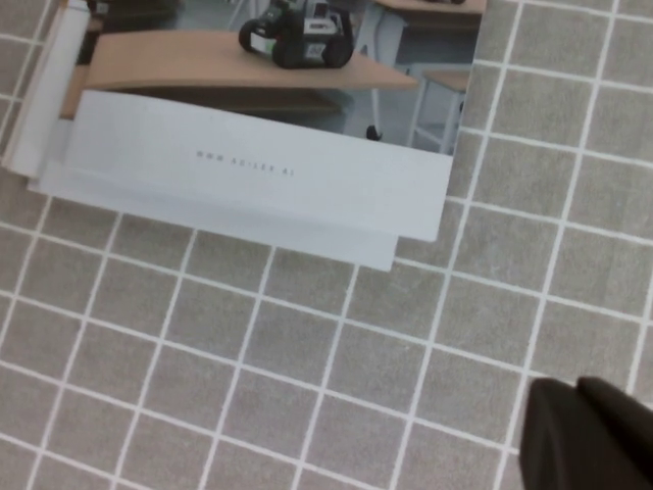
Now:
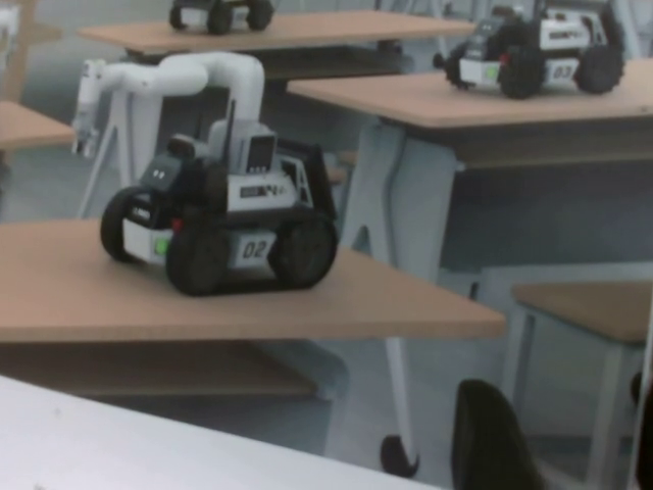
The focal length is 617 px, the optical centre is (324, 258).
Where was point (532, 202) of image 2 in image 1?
[431, 40]
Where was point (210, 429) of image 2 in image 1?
[292, 124]
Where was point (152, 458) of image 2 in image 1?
[263, 136]
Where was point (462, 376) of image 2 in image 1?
[401, 104]
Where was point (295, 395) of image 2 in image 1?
[331, 110]
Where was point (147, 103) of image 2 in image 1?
out of view
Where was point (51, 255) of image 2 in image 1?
[210, 47]
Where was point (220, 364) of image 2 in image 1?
[298, 98]
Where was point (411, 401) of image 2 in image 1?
[380, 113]
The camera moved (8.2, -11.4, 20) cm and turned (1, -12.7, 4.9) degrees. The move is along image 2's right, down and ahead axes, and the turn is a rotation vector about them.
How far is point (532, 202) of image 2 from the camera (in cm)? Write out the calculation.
In image 1: (431, 40)
Lens distortion: small
Without the rotation = (431, 40) rotated by (-1, 12.7, -4.9) degrees = (558, 24)
Disparity in y = 24 - 202 = -178 px
Pixels from centre = 24 - 258 = -234 px
Depth = (focal length * move down - pixels from centre * move ahead) / disparity = (617 * (-11.4) - (-234) * 20) / (-178) = (-7033.8 - (-4680)) / (-178) = -2353.8 / (-178) = 13.2 cm
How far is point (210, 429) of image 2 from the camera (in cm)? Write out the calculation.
In image 1: (292, 124)
Lens distortion: small
Without the rotation = (292, 124) rotated by (-1, 12.7, -4.9) degrees = (418, 131)
Disparity in y = 131 - 429 = -298 px
Pixels from centre = 131 - 258 = -127 px
Depth = (focal length * move down - pixels from centre * move ahead) / disparity = (617 * (-11.4) - (-127) * 20) / (-298) = (-7033.8 - (-2540)) / (-298) = -4493.8 / (-298) = 15.1 cm
